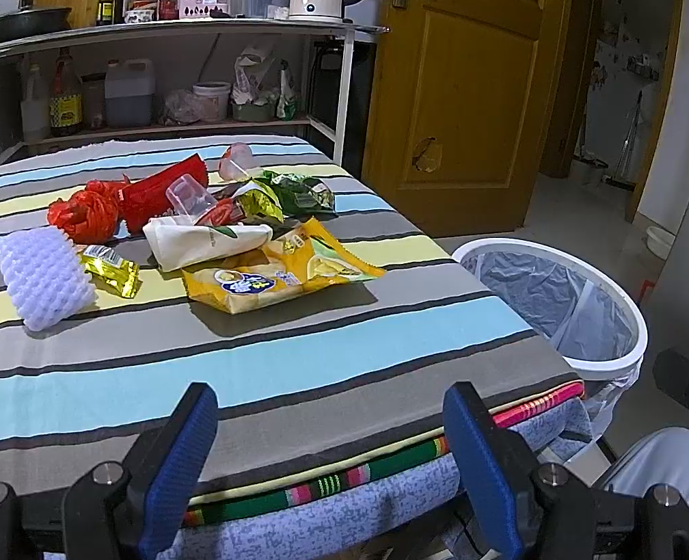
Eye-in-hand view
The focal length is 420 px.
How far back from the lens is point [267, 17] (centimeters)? About 104.8 cm.
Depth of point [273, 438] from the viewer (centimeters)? The camera is 18.1 cm from point [273, 438].
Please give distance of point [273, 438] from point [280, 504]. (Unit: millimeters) It comes to 32 mm.
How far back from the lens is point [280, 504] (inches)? Its depth is about 6.2 in.
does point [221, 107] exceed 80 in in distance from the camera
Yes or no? no
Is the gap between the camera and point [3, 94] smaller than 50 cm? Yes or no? no
